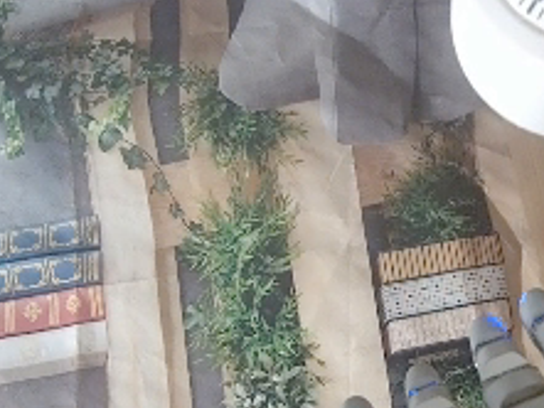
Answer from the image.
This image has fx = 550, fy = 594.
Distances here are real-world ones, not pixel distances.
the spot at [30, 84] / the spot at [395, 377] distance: 44.6cm
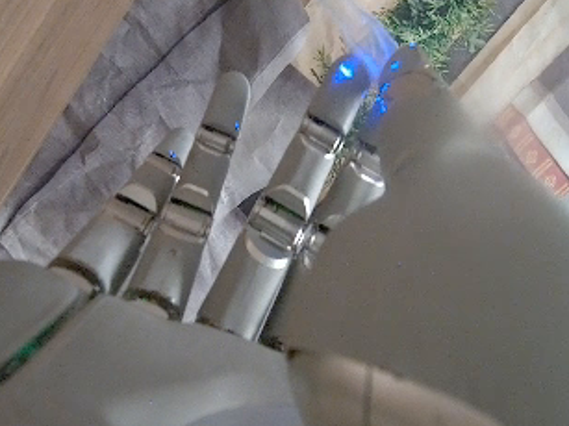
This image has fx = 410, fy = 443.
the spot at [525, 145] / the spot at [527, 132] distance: 1.5cm
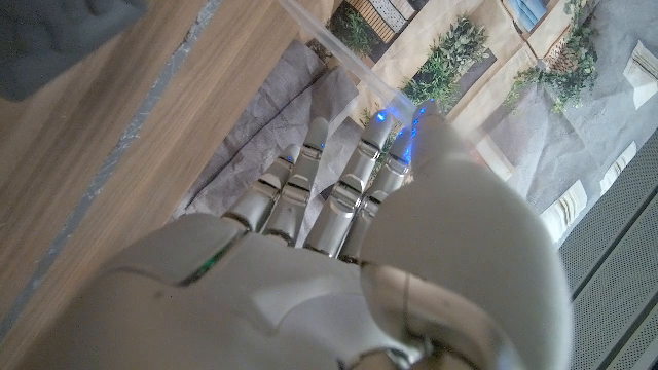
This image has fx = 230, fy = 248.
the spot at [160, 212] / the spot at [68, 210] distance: 21.3cm
